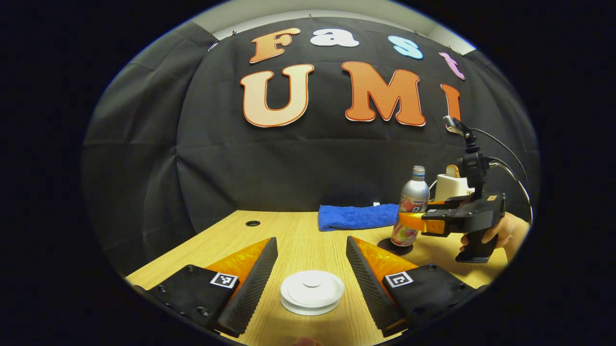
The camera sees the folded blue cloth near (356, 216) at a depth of four hundred sixty-seven millimetres.
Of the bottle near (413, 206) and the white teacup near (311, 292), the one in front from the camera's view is the white teacup.
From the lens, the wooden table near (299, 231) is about four hundred forty-six millimetres away.
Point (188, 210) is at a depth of five hundred forty-eight millimetres.
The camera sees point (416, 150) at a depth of five hundred ten millimetres.
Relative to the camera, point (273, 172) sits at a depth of five hundred eighty-five millimetres.
